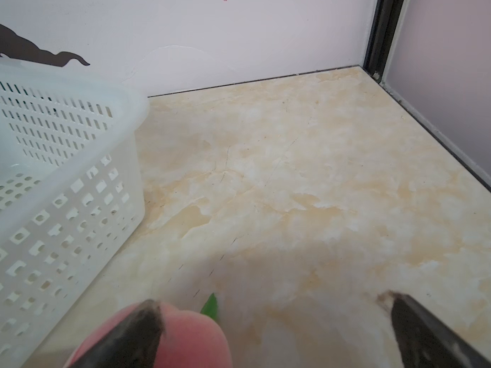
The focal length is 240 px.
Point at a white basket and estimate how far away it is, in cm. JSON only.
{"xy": [43, 196], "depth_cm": 11.3}
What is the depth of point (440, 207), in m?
0.228
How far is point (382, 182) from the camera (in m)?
0.251
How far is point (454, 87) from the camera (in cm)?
33.4
